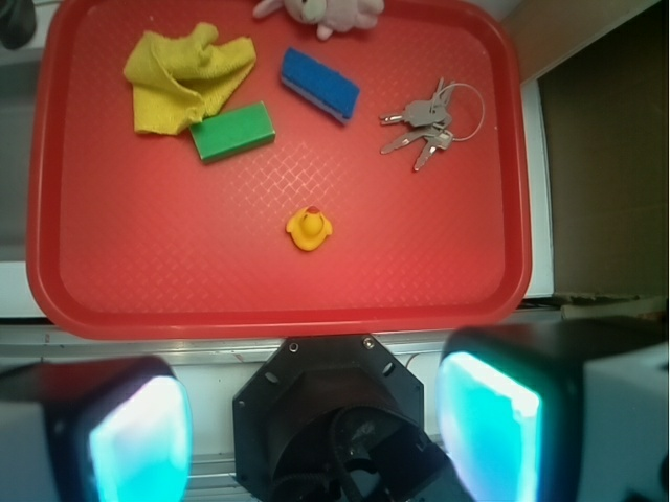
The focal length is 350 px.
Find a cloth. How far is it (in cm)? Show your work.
Position in the image: (183, 78)
Edges: (133, 87), (252, 68)
Size in the image = sqrt((252 - 133)^2 + (87 - 68)^2) = 121 px
Physical size ≈ 9.1 cm
Depth = focal length * physical size / size in the image = 350 * 9.1 / 121 = 26.3 cm
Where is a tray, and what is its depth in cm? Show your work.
Position in the image: (158, 272)
Edges: (30, 169), (526, 169)
Size in the image = 526 - 30 = 496 px
Physical size ≈ 40.0 cm
Depth = focal length * physical size / size in the image = 350 * 40.0 / 496 = 28.2 cm
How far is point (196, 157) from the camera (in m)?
0.26
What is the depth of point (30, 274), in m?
0.23
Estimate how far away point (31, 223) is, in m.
0.23
